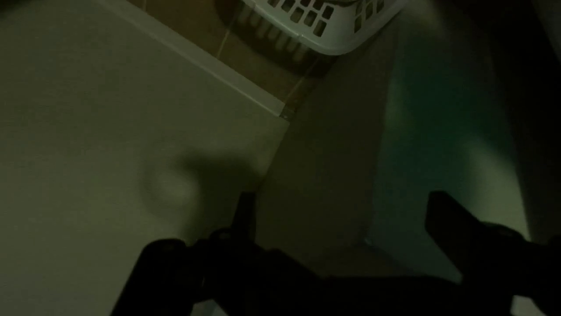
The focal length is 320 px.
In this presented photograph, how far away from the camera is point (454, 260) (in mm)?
136

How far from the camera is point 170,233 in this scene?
393 millimetres
